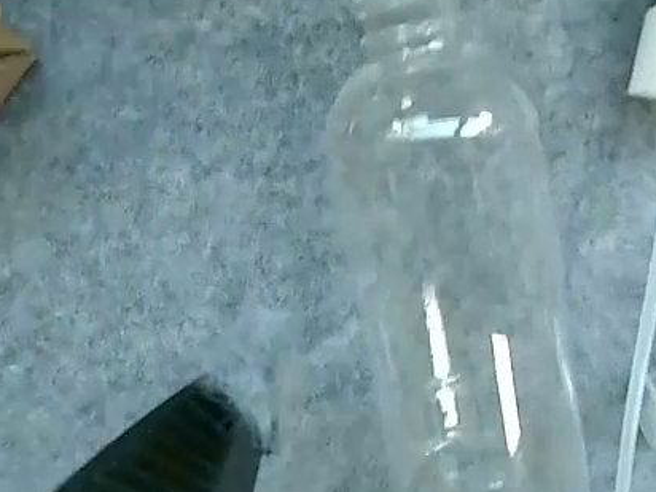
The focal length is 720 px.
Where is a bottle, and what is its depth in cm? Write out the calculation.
Position in the image: (445, 218)
Opposite edges: (350, 273), (558, 240)
Apparent size = √((558 - 350)² + (273 - 240)²) = 211 px
Physical size ≈ 4.8 cm
Depth = focal length × physical size / apparent size = 720 × 4.8 / 211 = 16.4 cm
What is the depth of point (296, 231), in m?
0.166
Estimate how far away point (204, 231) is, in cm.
16.7
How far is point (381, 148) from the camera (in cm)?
16.0
